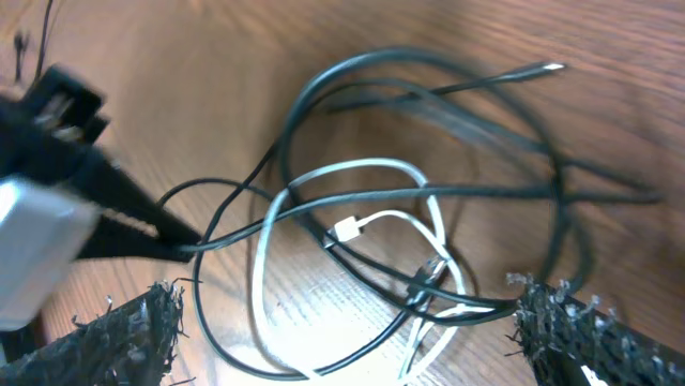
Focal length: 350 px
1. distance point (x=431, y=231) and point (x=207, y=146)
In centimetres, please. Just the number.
22.5
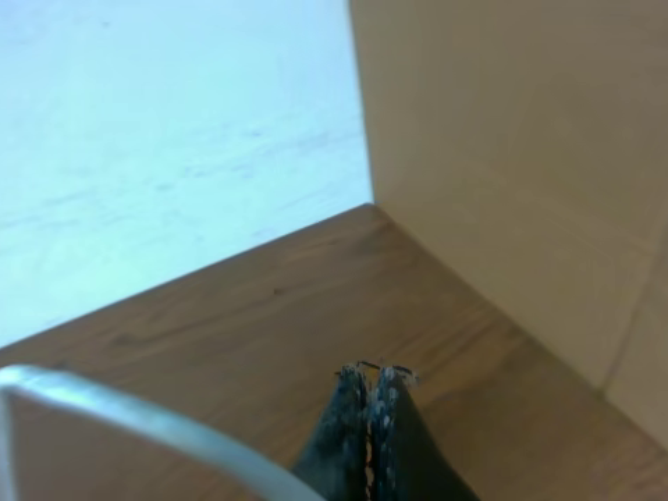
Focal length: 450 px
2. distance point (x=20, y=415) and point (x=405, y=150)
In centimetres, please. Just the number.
50.5
